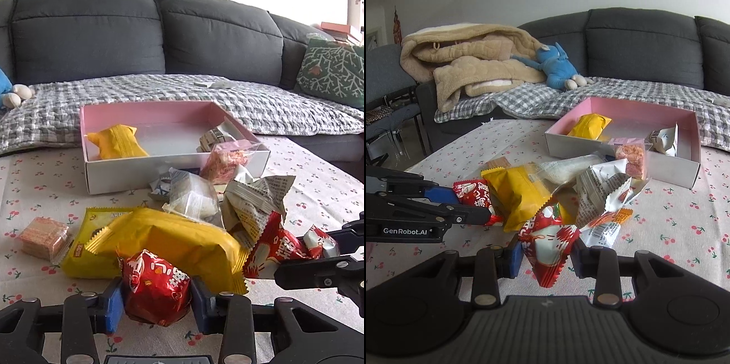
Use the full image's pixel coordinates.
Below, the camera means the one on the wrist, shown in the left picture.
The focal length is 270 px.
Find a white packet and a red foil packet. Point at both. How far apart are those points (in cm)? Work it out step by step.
White packet: at (193, 196), depth ≈ 22.5 cm
Red foil packet: at (154, 289), depth ≈ 12.5 cm
Offset across the image ≈ 6.0 cm
Depth offset = 22.5 − 12.5 = 10.0 cm
Straight-line distance = √(offset across the image² + depth offset²) = √(6.0² + 10.0²) = 11.7 cm
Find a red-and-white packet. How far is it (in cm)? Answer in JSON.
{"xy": [278, 253], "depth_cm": 16.3}
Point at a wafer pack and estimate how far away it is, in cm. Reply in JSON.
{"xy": [43, 236], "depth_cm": 23.0}
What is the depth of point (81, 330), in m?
0.07
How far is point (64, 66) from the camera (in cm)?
77.8
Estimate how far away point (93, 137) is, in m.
0.37
